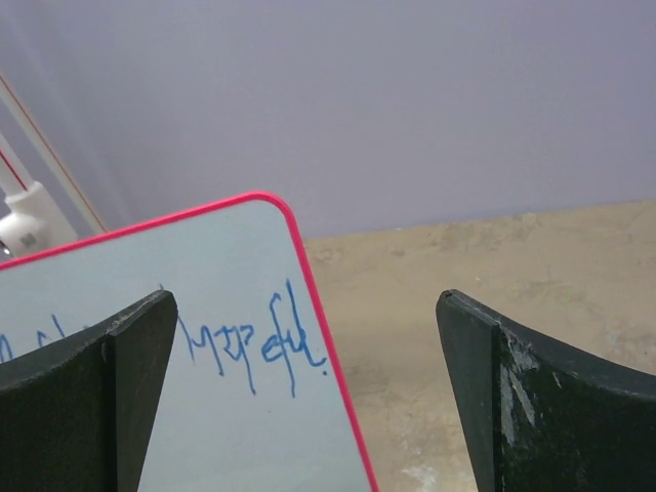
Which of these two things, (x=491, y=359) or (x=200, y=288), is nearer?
(x=491, y=359)

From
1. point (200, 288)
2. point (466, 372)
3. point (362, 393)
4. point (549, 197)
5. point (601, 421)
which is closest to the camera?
point (601, 421)

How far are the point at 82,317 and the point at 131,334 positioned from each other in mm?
287

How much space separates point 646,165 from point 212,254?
60.4 centimetres

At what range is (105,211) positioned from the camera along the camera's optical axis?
0.908 metres

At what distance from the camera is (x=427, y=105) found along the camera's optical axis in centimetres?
63.4

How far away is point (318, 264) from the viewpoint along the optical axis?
2.436 feet

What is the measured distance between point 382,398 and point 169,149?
1.842ft

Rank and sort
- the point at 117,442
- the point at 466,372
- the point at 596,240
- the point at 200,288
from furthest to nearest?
1. the point at 596,240
2. the point at 200,288
3. the point at 466,372
4. the point at 117,442

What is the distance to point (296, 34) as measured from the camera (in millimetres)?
616

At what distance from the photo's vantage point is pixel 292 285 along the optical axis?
324mm

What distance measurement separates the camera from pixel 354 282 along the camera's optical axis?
67.9 centimetres

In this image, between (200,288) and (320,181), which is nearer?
(200,288)

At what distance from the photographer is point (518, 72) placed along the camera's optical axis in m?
0.582

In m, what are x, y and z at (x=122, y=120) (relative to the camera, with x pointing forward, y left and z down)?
(0.768, 0.362, -0.220)

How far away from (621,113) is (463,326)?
0.603 metres

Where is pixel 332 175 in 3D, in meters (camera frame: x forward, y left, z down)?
(0.739, -0.007, -0.116)

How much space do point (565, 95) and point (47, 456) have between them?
26.20 inches

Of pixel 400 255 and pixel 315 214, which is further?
pixel 315 214

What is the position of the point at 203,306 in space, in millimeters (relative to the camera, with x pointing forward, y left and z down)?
(337, 96, 47)

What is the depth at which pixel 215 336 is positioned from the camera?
344 mm

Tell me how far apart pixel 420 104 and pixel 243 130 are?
0.284 metres

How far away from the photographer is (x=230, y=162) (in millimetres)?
769
